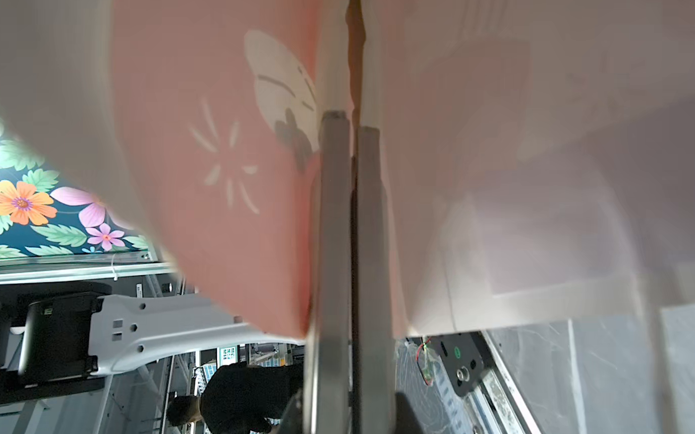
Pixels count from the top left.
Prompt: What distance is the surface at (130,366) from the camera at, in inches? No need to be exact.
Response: Approximately 12 inches.

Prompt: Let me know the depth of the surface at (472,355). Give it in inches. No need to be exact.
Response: It's roughly 13 inches from the lens.

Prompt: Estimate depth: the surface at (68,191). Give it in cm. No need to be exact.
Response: Around 57 centimetres.

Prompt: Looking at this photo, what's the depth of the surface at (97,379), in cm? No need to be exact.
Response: Looks like 30 centimetres.

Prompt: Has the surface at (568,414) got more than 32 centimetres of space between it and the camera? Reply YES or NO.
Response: NO

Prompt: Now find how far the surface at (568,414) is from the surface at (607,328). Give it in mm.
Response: Estimated: 70 millimetres.

